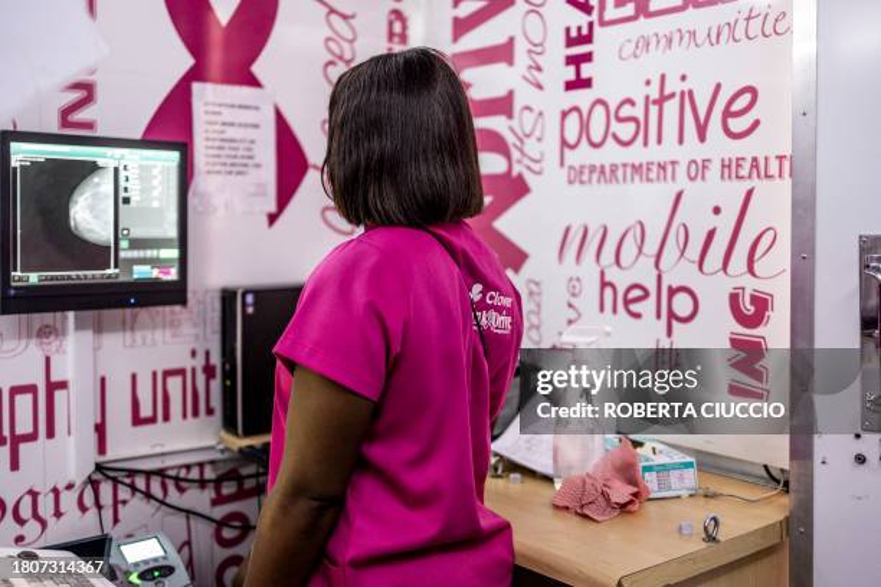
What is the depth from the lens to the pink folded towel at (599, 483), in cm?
201.8
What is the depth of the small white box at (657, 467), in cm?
210.5
